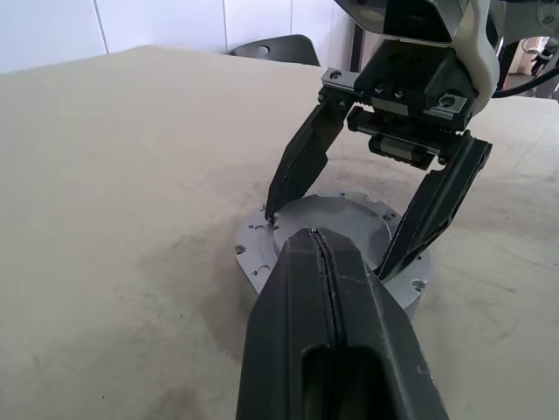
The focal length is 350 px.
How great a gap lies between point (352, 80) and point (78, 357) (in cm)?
18.9

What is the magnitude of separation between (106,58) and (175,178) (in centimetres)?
54.0

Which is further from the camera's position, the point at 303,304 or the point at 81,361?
the point at 81,361

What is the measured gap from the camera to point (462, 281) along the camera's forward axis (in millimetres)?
195

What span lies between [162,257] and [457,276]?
17.5 cm

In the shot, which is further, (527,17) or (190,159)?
(190,159)

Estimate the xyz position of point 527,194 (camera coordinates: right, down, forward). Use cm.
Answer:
(20.1, -1.4, 27.5)

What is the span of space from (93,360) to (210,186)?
0.15 meters

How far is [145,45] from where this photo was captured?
0.76m

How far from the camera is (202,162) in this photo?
0.31 meters

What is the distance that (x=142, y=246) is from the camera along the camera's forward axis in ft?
0.70

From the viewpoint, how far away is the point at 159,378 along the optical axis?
14.6 centimetres

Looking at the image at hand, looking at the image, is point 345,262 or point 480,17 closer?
point 345,262

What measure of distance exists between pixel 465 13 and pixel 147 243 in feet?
0.68

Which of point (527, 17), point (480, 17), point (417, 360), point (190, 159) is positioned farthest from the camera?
point (190, 159)

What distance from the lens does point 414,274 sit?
15.7 centimetres

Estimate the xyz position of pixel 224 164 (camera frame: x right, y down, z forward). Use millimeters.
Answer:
(-49, -41, 304)

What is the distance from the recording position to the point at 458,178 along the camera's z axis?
0.481ft

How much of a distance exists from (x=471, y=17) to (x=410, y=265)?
11.1cm

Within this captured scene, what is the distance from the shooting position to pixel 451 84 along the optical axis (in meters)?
0.16

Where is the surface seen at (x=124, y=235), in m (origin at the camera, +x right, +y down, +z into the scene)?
(-0.101, 0.016, 0.222)

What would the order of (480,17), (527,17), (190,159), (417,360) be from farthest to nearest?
(190,159)
(527,17)
(480,17)
(417,360)

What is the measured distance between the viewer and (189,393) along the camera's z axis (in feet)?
0.46
